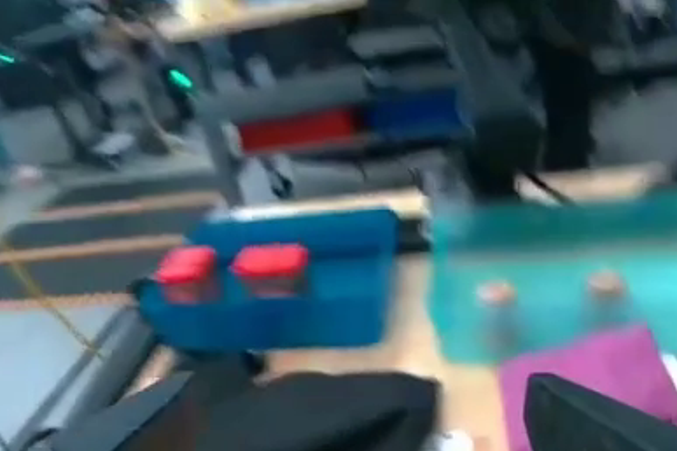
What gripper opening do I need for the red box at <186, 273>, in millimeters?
59 mm
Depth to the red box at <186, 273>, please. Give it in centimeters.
58.5 cm
